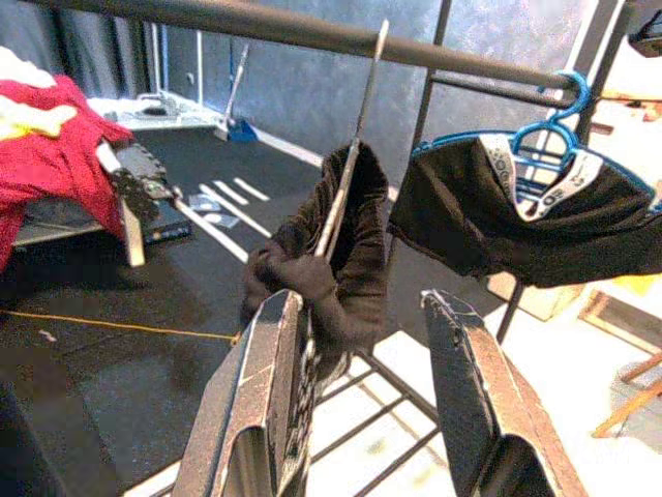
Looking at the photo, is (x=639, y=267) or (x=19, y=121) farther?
(x=19, y=121)

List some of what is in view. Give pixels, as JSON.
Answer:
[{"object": "garment", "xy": [352, 238]}, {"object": "thin grey rod", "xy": [352, 145]}]

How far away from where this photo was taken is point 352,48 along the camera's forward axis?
0.919ft

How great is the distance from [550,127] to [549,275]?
0.220 meters

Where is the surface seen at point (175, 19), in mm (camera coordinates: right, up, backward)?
(-80, 114, -208)

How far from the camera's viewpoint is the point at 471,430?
0.074 metres

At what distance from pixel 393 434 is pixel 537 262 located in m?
0.635

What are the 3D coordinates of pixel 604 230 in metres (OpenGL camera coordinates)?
(0.358, 0.023, -0.551)

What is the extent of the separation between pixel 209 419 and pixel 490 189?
612 mm

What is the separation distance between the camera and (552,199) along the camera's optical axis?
576 mm

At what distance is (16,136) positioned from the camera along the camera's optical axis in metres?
1.156

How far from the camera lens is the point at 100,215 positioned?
3.790 ft

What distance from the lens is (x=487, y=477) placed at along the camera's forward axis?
0.234ft

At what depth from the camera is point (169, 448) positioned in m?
0.933

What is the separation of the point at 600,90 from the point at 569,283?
28.4cm

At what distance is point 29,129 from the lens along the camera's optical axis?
1.181 m

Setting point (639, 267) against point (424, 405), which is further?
point (424, 405)

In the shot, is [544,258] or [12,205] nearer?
[544,258]
